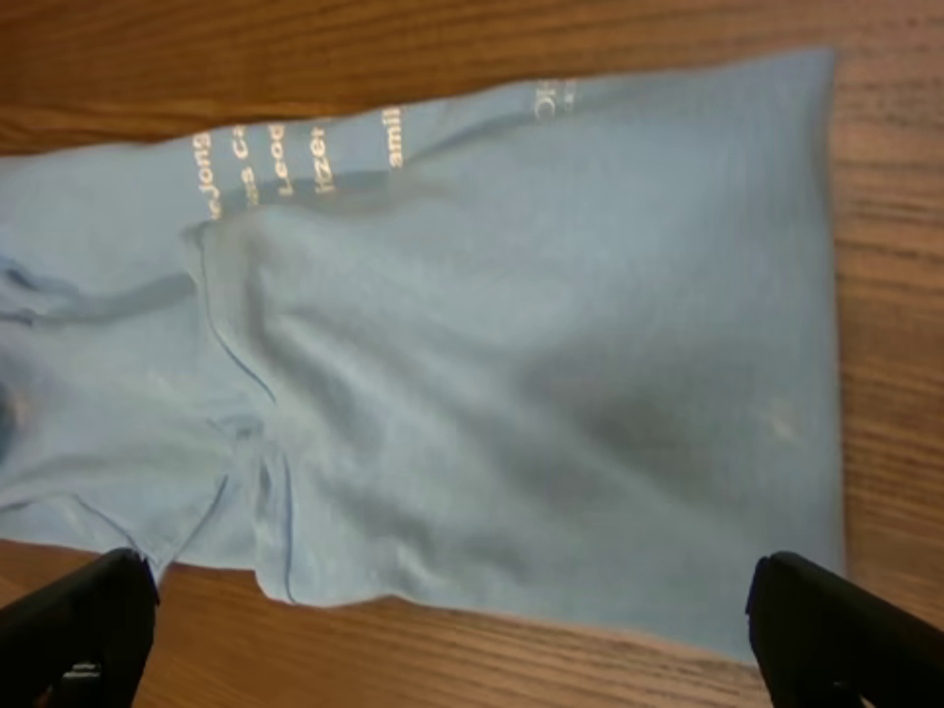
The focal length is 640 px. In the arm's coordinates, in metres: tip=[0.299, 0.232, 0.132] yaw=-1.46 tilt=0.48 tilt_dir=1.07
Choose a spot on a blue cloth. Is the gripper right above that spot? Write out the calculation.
Blue cloth: at (402, 351)
Spot straight below the gripper: (599, 407)
Error right in the image ≈ -0.070 m
Error up in the image ≈ 0.014 m
Image right, in the arm's axes = (cos(yaw), sin(yaw)) = (cos(-1.46), sin(-1.46)) = (0.111, -0.994)
Image up, in the arm's axes = (-sin(yaw), cos(yaw)) = (0.994, 0.111)
Move = error right * image right + error up * image up = -0.070 * (0.111, -0.994) + 0.014 * (0.994, 0.111) = (0.006, 0.071) m
Goal = tip + move = (0.299, 0.232) + (0.006, 0.071) = (0.305, 0.303) m
Length of the move = sqrt(0.006^2 + 0.071^2) = 0.071 m
Lined up (within 0.02 m)? 0.071 >= 0.02, so no
